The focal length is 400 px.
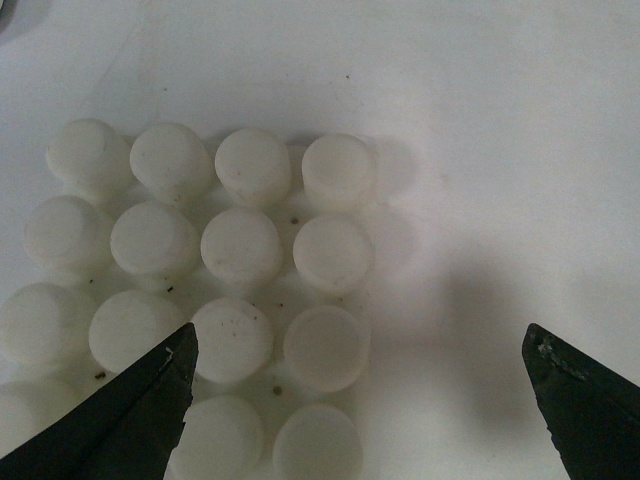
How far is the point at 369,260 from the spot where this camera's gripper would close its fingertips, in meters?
0.04

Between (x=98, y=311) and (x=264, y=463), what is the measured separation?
2.92 inches

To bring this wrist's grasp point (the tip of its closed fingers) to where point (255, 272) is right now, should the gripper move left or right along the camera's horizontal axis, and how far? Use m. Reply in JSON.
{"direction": "left", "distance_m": 0.030}

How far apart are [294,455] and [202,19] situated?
0.648 feet

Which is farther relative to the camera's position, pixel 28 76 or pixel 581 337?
pixel 28 76

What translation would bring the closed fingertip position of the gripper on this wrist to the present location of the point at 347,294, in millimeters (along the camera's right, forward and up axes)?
(2, 42, 5)

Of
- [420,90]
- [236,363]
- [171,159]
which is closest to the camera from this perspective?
[236,363]

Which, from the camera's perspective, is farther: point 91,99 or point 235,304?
point 91,99

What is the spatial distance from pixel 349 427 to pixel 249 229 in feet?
0.23

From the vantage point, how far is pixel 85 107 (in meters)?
0.18

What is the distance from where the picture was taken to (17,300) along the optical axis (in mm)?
137

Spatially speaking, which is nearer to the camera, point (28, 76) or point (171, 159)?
point (171, 159)

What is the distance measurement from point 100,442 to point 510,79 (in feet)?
0.64

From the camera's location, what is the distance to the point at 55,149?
0.15 m

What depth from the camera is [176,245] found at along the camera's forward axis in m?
0.14

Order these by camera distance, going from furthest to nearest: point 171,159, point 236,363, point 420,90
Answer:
point 420,90, point 171,159, point 236,363

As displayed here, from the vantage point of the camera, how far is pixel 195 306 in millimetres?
144

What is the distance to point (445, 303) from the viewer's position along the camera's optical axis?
0.484 feet

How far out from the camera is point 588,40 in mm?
182

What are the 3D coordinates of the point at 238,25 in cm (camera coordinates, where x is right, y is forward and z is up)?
(-4.0, 19.3, 10.7)

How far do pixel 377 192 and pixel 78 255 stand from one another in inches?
4.51

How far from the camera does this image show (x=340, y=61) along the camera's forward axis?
184 millimetres

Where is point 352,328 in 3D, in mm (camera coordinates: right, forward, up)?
(10, 126, -26)

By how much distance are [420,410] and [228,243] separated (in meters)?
0.09

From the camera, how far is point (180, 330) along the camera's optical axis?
3.67 inches

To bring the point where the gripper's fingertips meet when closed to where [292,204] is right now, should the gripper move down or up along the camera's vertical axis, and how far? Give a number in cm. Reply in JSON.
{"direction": "up", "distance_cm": 3.8}

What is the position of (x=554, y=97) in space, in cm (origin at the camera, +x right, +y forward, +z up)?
(10.3, 17.3, 6.5)
